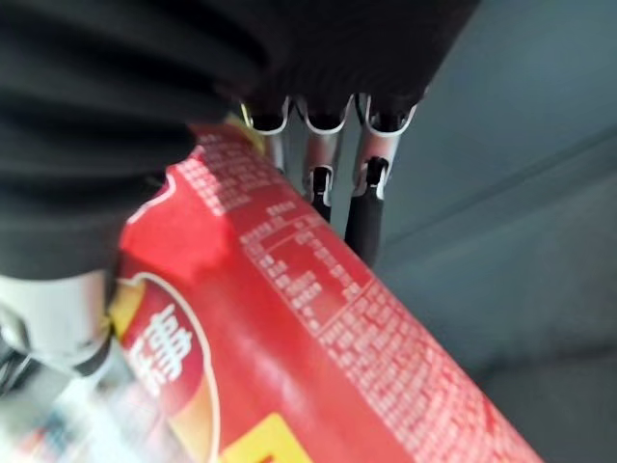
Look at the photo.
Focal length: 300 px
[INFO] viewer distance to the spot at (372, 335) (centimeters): 7.1
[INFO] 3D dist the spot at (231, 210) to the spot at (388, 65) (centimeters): 4.9
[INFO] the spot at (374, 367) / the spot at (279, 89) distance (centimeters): 6.9
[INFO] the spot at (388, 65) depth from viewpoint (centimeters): 6.9
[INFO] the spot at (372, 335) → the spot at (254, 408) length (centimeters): 3.1
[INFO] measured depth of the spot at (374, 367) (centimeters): 6.7
